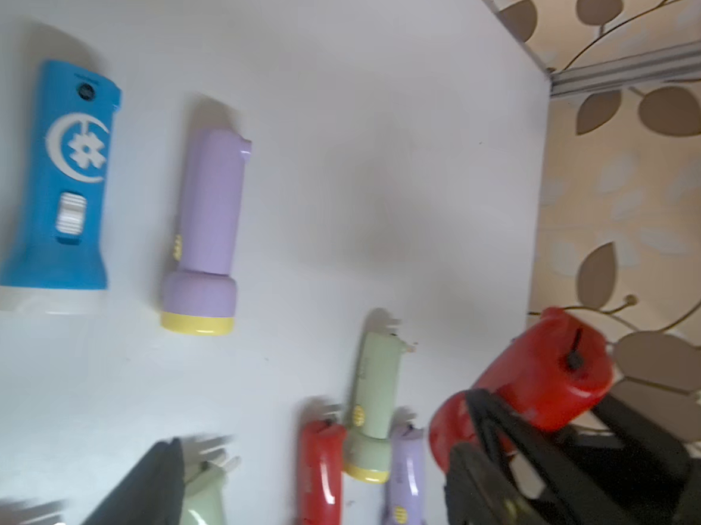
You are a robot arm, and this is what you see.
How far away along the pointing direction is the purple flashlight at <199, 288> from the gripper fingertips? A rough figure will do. Around 0.14 metres to go.
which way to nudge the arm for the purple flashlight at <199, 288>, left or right Left, I think.
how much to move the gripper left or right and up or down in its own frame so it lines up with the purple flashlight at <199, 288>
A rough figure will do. Go 0.07 metres left and 0.04 metres down.
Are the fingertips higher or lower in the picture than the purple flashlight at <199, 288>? In the picture, the fingertips appear lower than the purple flashlight at <199, 288>.
